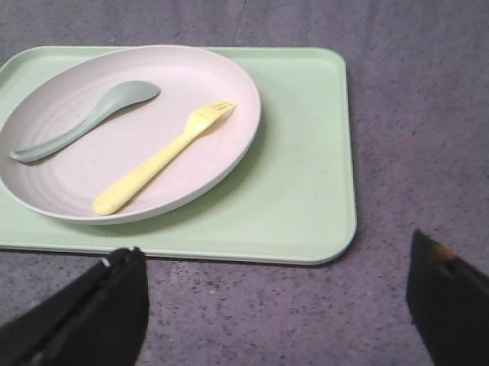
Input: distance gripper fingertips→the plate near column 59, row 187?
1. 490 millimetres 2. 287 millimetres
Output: 2
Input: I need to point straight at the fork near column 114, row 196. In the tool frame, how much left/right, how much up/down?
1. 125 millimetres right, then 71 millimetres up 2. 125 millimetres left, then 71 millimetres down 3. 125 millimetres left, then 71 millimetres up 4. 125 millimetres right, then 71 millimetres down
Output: 2
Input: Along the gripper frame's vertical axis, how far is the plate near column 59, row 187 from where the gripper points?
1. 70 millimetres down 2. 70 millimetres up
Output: 1
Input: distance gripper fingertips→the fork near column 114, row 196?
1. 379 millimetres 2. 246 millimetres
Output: 2
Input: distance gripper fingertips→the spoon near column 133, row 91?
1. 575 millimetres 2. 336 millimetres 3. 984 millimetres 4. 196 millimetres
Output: 2
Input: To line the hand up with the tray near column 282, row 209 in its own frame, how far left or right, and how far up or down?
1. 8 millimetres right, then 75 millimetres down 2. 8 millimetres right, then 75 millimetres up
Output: 1
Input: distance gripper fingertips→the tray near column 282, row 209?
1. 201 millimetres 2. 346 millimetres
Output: 1
